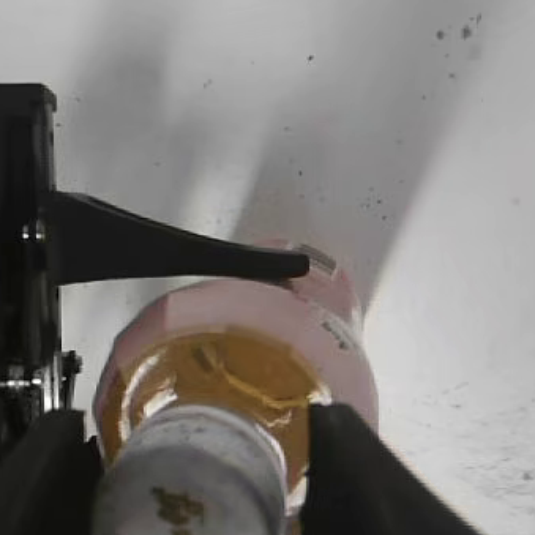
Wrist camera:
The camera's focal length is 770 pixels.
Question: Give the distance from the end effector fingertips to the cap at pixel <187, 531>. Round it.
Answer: 0.01 m

